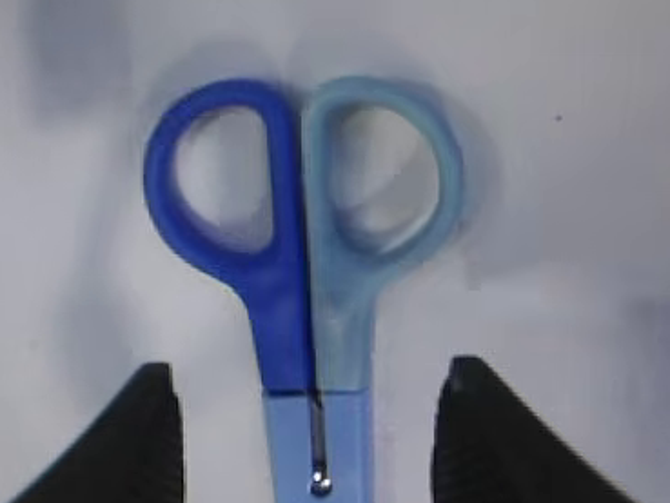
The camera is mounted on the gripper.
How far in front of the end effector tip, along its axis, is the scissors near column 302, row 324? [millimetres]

approx. 30 mm

